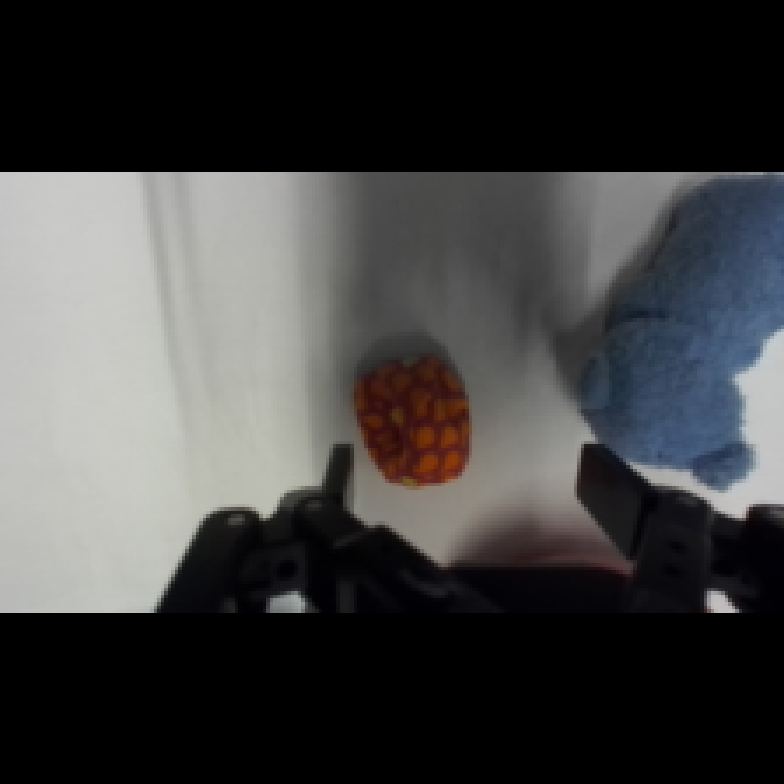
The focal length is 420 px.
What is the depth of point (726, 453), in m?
0.19
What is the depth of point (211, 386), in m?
0.26
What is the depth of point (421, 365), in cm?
22.3
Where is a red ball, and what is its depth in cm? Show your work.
Pixel: (418, 421)
Edges: (403, 362), (426, 486)
Size in pixels = sqrt((426 - 403)^2 + (486 - 362)^2) = 126 px
True size ≈ 6.5 cm
Depth = focal length * true size / size in pixels = 420 * 6.5 / 126 = 21.7 cm
